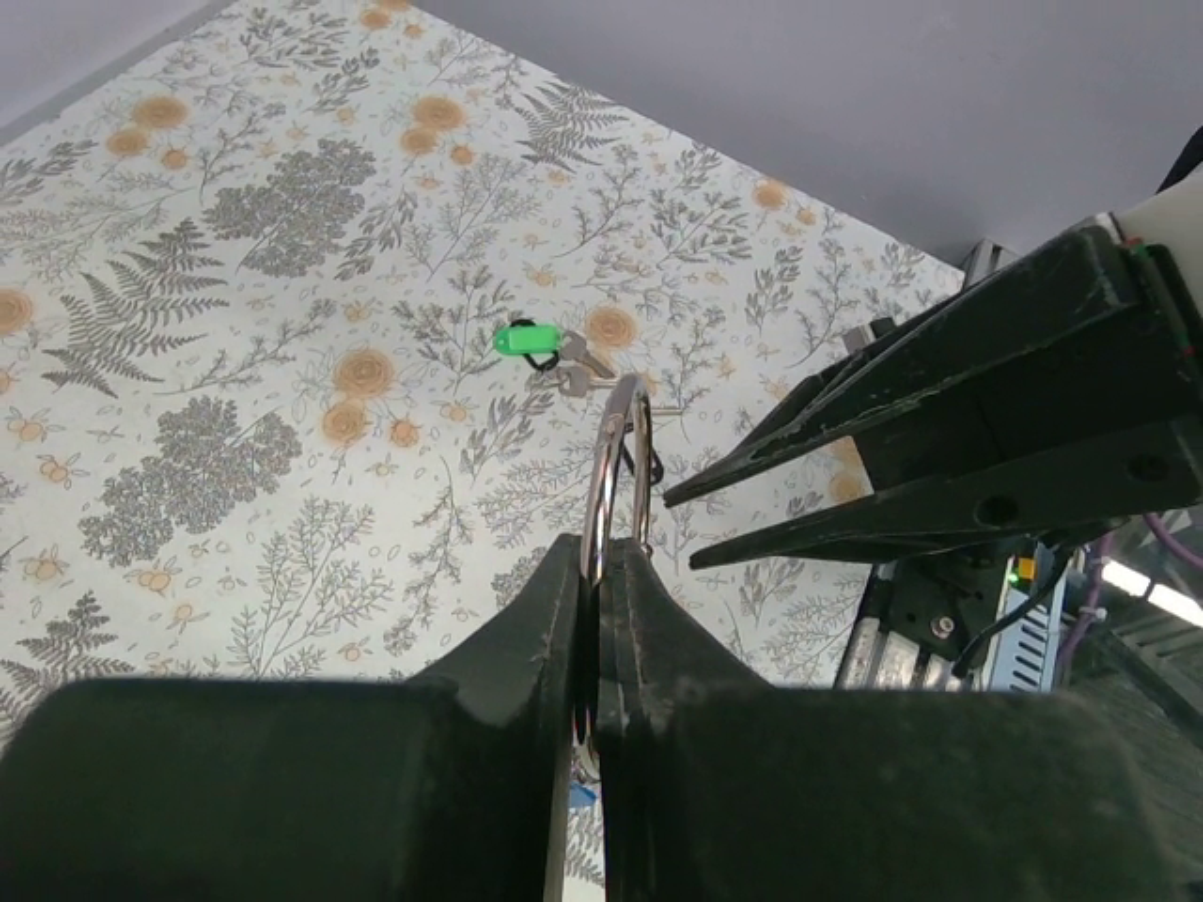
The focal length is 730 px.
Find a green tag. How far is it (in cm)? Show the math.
Pixel: (515, 339)
Edges: (494, 342), (560, 338)
Apparent size = √((560 − 494)² + (342 − 338)²) = 66 px
Real size ≈ 4.7 cm
Depth = focal length × real size ÷ apparent size = 730 × 4.7 ÷ 66 = 52.0 cm
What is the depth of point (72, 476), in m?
0.431
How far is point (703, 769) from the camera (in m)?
0.032
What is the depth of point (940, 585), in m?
0.488
